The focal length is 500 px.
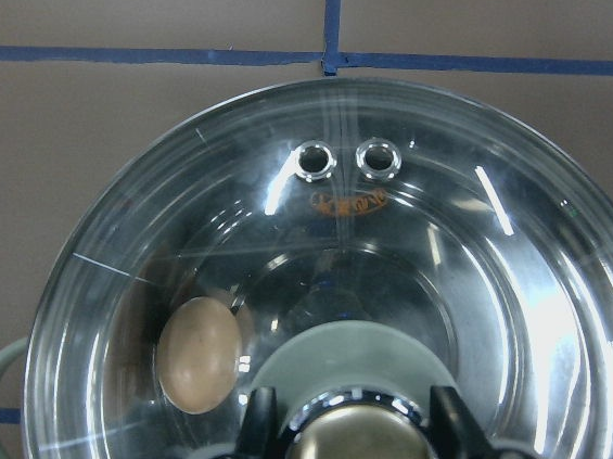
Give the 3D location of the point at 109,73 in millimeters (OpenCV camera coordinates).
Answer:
(-129, -102, 330)

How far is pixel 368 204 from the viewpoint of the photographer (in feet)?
0.857

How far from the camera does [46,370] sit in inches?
7.51

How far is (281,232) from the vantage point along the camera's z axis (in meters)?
0.277

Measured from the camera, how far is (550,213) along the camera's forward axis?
0.201m

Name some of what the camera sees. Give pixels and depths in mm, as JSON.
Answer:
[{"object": "egg", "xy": [196, 355], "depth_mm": 246}]

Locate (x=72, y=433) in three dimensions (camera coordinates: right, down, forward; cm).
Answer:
(-9.0, 7.9, 19.4)

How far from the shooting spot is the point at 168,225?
0.213m

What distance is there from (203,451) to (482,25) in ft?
0.999

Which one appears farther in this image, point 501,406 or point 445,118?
point 501,406

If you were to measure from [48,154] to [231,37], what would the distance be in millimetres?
142

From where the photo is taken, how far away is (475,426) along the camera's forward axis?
4.98 inches

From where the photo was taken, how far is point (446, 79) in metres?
0.324

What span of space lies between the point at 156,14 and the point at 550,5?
0.258m

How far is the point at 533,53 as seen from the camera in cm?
32.3

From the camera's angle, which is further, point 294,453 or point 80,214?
point 80,214

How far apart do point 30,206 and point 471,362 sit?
28.9cm
